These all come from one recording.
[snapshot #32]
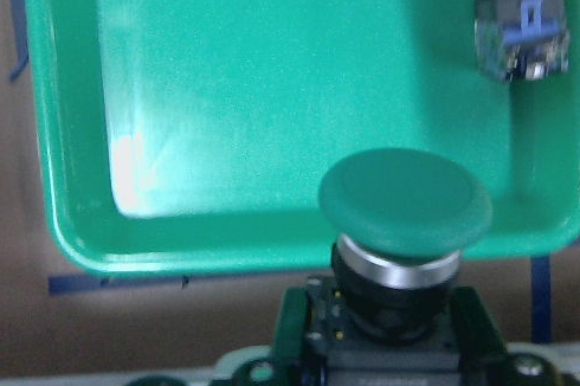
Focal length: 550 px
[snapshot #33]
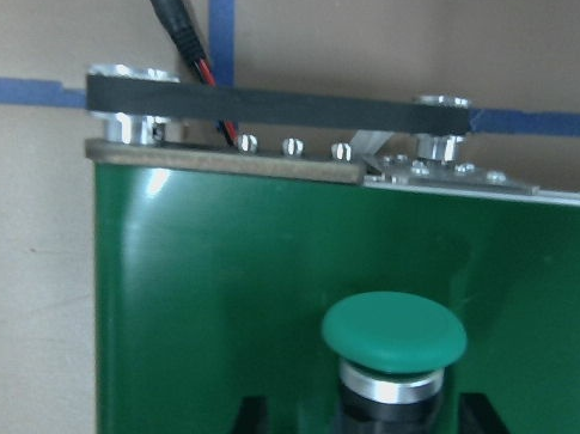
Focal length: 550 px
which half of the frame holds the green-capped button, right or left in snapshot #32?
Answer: Right.
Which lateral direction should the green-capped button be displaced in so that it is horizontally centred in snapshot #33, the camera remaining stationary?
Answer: Left.
